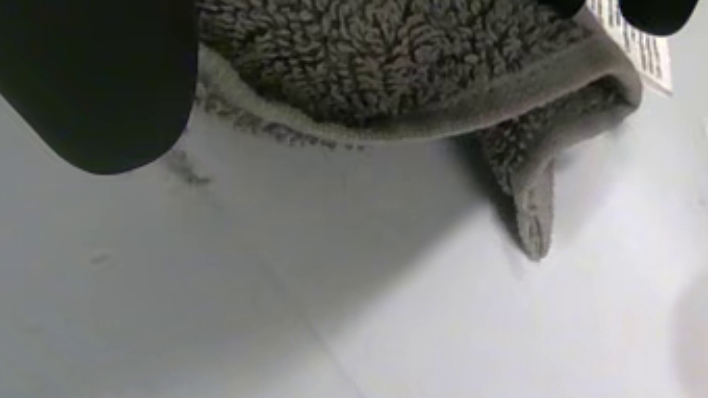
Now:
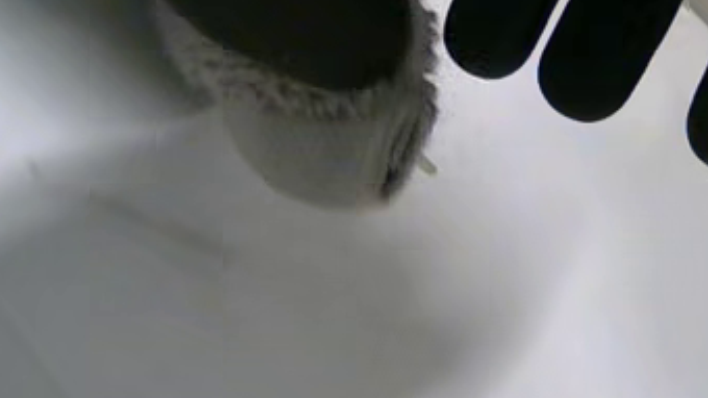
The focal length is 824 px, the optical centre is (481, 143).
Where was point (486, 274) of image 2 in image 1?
out of view
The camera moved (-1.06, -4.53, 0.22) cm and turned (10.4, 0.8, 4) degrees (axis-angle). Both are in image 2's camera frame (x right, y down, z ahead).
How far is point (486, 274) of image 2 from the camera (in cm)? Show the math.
Match in image 1: out of view, so can't triangulate
Depth: about 22.6 cm
